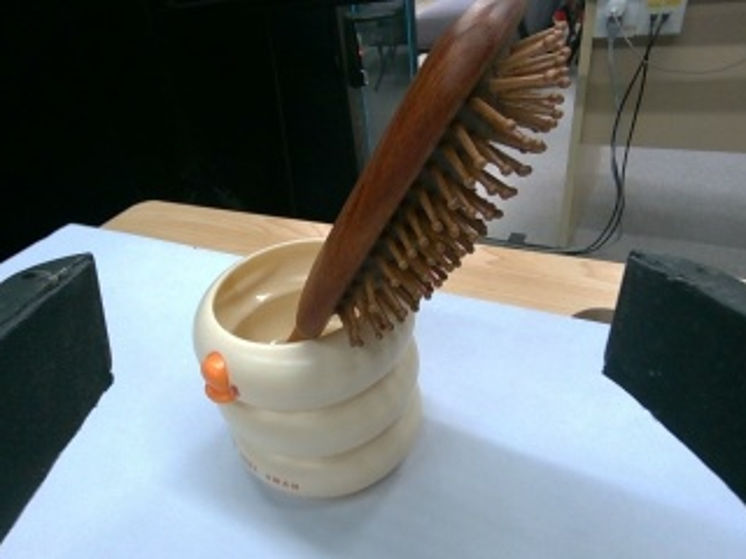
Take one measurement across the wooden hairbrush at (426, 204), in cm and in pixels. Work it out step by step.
Real size: about 10.8 cm
Edge pixels: (350, 338), (520, 41)
Apparent size = sqrt((520 - 350)^2 + (338 - 41)^2) = 342 px
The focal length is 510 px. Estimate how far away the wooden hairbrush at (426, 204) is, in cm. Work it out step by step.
Distance from the camera = focal length * real size / apparent size = 510 * 10.8 / 342 = 16.1 cm
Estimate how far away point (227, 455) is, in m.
0.284
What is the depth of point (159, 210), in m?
0.620
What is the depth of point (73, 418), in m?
0.080
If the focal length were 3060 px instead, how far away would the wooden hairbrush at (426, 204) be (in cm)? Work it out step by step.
Distance from the camera = focal length * real size / apparent size = 3060 * 10.8 / 342 = 96.6 cm
